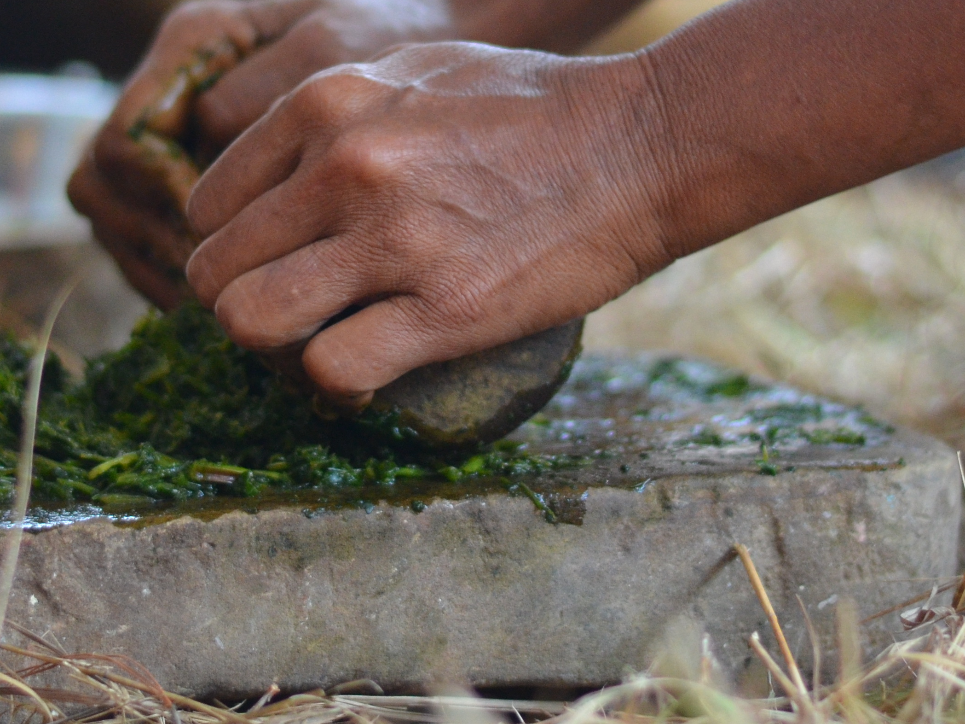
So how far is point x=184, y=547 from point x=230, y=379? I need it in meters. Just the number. 0.074
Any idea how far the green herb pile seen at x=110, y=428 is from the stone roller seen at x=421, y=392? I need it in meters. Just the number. 0.082
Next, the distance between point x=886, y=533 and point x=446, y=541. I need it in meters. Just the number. 0.106
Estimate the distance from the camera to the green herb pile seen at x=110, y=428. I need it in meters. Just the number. 0.690
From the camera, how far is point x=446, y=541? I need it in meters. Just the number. 0.644
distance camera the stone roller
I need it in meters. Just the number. 0.660
